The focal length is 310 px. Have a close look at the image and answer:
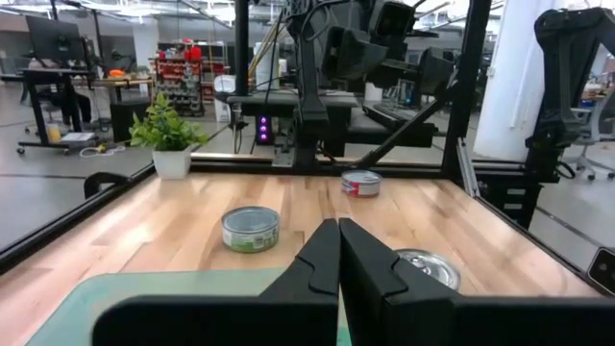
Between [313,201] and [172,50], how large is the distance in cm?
504.2

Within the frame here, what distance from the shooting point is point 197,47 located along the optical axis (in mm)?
4753

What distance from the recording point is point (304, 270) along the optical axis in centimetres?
6.8

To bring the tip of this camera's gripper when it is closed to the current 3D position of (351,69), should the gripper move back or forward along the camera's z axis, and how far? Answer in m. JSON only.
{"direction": "forward", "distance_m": 0.284}

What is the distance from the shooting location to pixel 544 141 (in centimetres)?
75.1

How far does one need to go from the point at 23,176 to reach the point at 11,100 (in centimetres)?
237.5

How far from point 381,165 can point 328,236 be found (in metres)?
0.74

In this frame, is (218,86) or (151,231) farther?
(218,86)

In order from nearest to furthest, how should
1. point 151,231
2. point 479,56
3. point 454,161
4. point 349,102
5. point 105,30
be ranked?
point 151,231 → point 479,56 → point 454,161 → point 349,102 → point 105,30

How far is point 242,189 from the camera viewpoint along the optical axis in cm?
65.8

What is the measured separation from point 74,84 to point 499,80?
214.34 inches

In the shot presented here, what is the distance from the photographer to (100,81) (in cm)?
433.0

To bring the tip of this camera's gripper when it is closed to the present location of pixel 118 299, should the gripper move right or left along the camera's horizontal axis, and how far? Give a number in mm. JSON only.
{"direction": "left", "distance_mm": 181}

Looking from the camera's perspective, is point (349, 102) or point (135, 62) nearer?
point (349, 102)

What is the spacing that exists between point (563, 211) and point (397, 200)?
9.455 ft

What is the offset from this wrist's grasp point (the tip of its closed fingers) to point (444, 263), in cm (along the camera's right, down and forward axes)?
(14.8, 8.4, 25.6)

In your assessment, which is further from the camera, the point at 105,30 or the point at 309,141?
the point at 105,30

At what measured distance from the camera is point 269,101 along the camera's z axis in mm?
1095

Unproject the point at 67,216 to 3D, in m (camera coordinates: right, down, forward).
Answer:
(-0.378, 0.063, 0.480)

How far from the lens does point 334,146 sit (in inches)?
42.01

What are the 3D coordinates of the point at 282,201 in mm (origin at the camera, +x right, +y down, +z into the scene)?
(-55, 49, 610)

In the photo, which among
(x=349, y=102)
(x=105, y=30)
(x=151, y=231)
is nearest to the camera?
(x=151, y=231)

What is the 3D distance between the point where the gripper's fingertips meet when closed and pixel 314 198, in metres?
0.52

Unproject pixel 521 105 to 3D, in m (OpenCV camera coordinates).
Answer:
(2.429, -0.815, 3.546)

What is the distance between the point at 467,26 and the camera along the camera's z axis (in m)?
0.66

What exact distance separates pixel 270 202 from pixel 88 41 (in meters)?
4.63

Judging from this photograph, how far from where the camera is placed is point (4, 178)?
2966 millimetres
